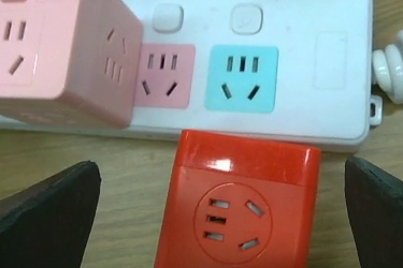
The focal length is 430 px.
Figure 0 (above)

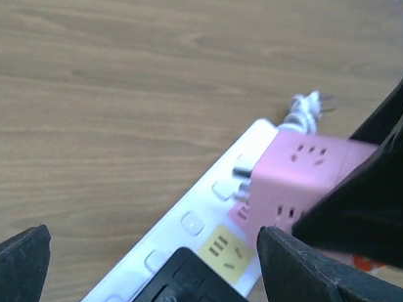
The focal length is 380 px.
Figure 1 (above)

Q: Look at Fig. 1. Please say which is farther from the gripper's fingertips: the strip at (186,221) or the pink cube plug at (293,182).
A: The strip.
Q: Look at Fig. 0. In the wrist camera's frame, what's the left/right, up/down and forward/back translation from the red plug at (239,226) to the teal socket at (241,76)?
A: Right by 0.1 centimetres / up by 6.2 centimetres / forward by 4.4 centimetres.
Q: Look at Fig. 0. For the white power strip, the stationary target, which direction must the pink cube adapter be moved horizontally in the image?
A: Right.
